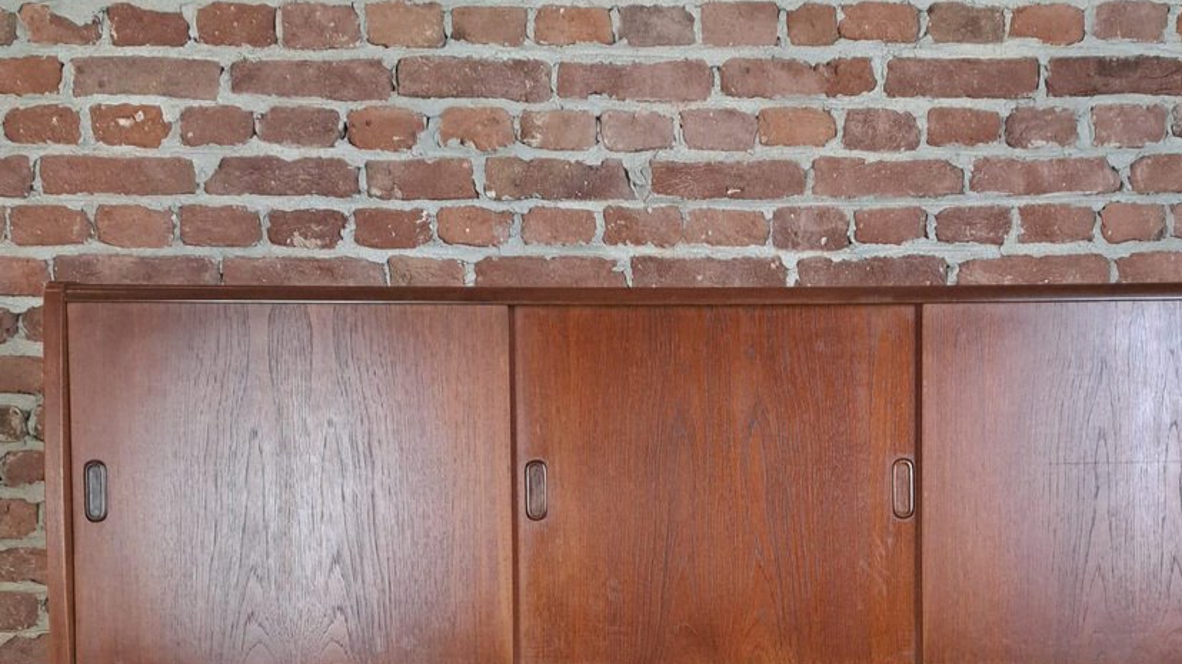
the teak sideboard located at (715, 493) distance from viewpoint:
2.10m
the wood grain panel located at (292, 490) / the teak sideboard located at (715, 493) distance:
0.47m
